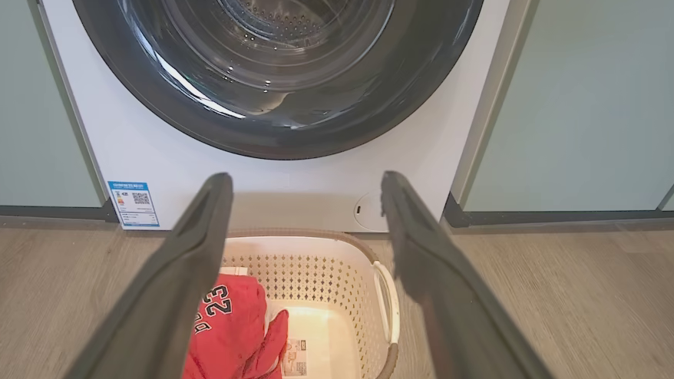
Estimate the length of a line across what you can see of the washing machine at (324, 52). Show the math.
Physical span: about 59.9 cm
Opposite edges: (55, 52), (493, 52)
Span in pixels = 493 - 55 = 438 px
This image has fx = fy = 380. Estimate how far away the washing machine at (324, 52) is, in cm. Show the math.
Depth = focal length * physical span / span in pixels = 380 * 59.9 / 438 = 52.0 cm
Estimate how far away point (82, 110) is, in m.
0.56
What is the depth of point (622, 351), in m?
0.57
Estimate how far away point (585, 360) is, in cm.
56.5
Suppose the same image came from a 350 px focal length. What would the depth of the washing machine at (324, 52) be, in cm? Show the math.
Depth = focal length * physical span / span in pixels = 350 * 59.9 / 438 = 47.9 cm
